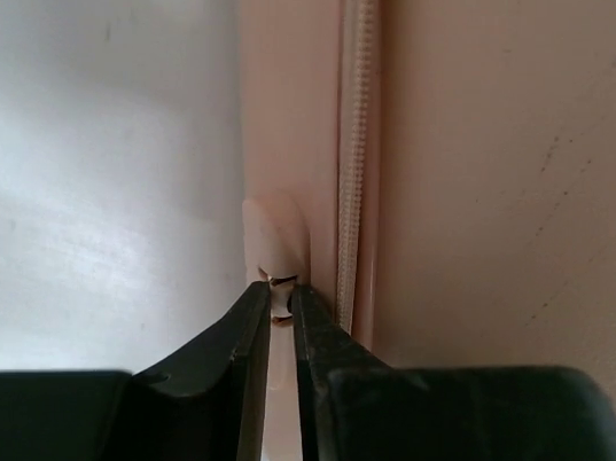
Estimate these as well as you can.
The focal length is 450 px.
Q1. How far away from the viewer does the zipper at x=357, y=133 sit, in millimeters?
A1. 114

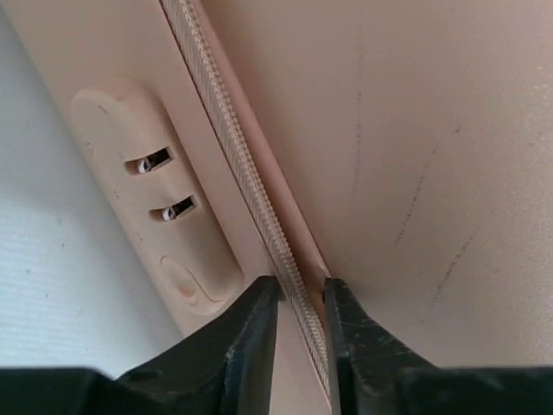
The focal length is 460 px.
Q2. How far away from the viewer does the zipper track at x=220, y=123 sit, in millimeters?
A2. 133

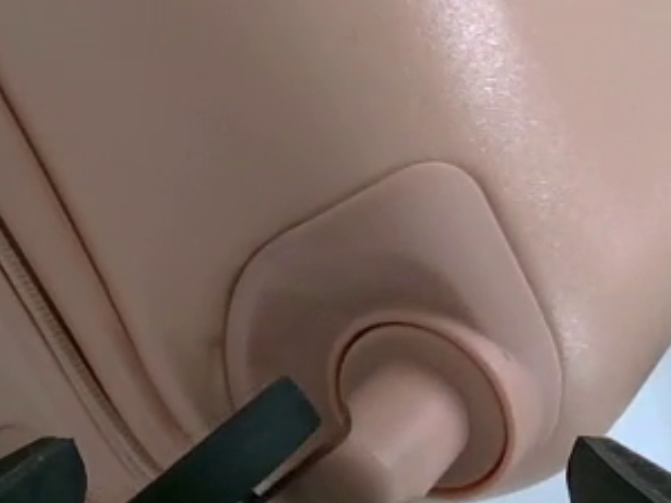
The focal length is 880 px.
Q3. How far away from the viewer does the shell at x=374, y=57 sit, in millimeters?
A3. 171

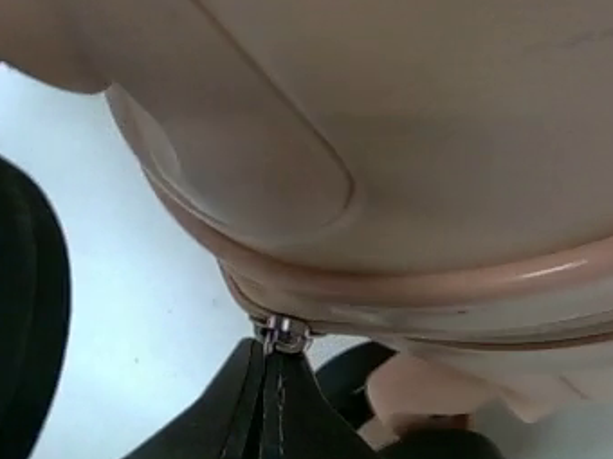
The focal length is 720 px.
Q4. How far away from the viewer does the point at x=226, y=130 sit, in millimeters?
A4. 87

